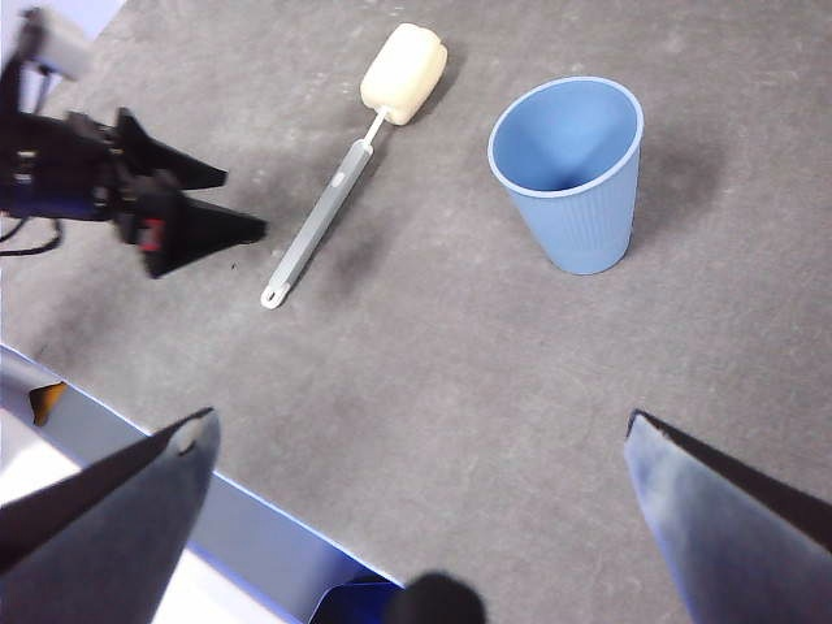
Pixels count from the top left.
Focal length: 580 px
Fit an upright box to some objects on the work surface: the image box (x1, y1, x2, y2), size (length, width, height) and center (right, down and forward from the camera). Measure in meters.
blue plastic cup: [488, 77, 644, 274]; [0.084, 0.081, 0.110]; [0.099, -0.074, 0.357] m

